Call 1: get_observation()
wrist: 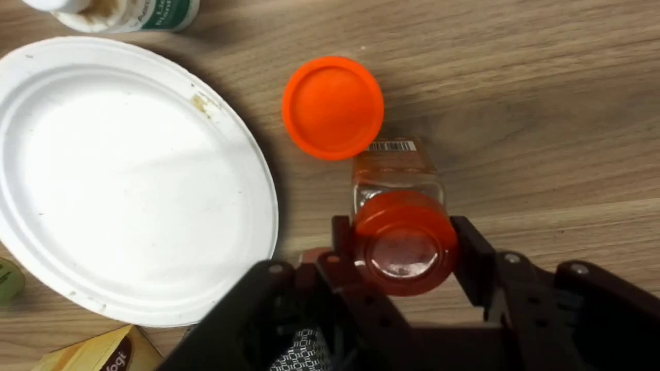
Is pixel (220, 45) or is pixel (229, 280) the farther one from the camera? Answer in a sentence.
Of pixel (220, 45) and pixel (229, 280), the more remote from the camera is pixel (229, 280).
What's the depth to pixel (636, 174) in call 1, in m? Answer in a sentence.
The range from the camera to pixel (636, 174) in call 1 is 0.241 m.
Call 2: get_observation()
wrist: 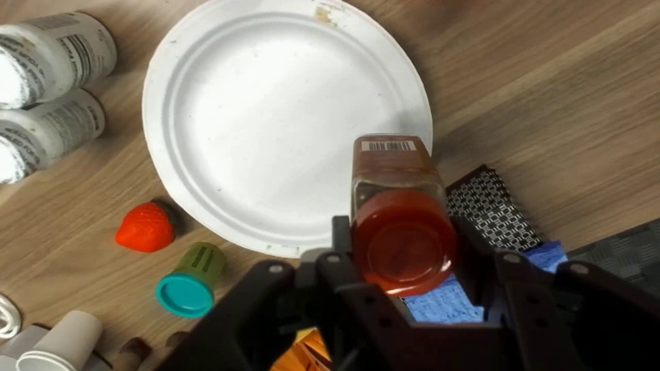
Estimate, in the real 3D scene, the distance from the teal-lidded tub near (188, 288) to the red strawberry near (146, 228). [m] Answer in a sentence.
The estimated distance from the red strawberry near (146, 228) to the teal-lidded tub near (188, 288) is 0.063 m.
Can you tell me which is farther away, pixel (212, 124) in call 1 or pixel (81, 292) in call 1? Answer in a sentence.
Seen from the camera, of pixel (212, 124) in call 1 and pixel (81, 292) in call 1 the further one is pixel (81, 292) in call 1.
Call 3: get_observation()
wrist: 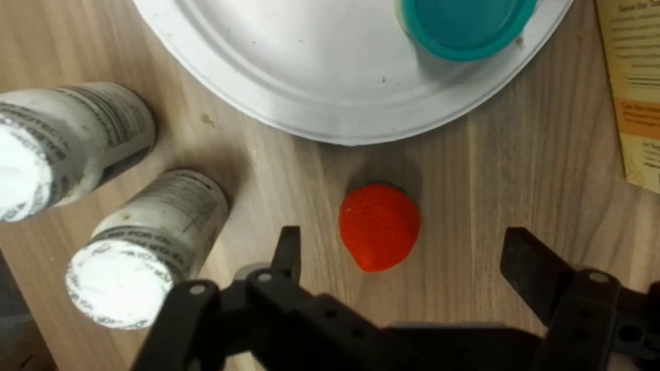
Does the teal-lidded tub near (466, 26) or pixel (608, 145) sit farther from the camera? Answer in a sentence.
Of the teal-lidded tub near (466, 26) and pixel (608, 145), the camera is farther from pixel (608, 145).
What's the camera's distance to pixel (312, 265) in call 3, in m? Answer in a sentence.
Measured from the camera, pixel (312, 265) in call 3 is 0.237 m away.
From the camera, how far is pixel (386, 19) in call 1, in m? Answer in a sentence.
Pixel (386, 19) in call 1 lies at roughly 0.218 m from the camera.
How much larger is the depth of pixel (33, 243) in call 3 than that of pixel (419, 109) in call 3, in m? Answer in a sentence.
From the viewpoint, pixel (33, 243) in call 3 is farther than pixel (419, 109) in call 3 by approximately 0.035 m.
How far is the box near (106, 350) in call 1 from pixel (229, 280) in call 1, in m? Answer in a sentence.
Between the box near (106, 350) in call 1 and pixel (229, 280) in call 1, the distance is 0.128 m.
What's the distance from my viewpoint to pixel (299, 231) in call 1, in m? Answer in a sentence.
Pixel (299, 231) in call 1 has a depth from the camera of 0.282 m.
